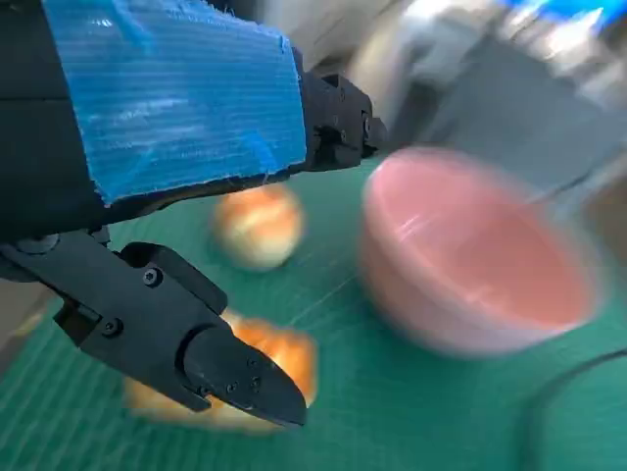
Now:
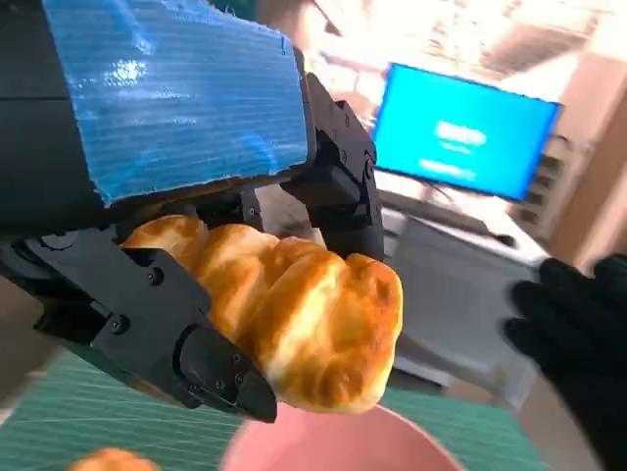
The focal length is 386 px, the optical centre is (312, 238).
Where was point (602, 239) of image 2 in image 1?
out of view
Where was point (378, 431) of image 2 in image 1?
[494, 187]
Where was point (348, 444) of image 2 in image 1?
[463, 197]
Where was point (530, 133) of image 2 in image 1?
out of view
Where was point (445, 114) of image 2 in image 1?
out of view
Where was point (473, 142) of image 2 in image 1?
out of view
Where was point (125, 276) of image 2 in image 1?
on the gripper
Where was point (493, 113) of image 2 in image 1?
out of view
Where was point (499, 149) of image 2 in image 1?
out of view
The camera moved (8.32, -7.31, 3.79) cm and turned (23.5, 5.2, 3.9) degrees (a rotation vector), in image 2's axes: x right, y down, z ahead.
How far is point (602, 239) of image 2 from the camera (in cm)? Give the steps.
Match in image 1: out of view, so can't triangulate
Depth ≈ 298.1 cm
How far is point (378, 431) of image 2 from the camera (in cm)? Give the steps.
Match in image 1: (494, 187)
Lens distortion: small
With the camera's turn undone = (494, 187) rotated by (-23.5, -5.2, -3.9) degrees = (458, 336)
Parallax in y = 336 − 431 = -95 px
Pixels from centre = 336 − 238 = 98 px
Depth = (focal length × move down − pixels from centre × move ahead) / parallax = (386 × (-7.31) − 98 × 3.79) / (-95) = (-2821.66 − 371.42) / (-95) = -3193.08 / (-95) = 33.6 cm
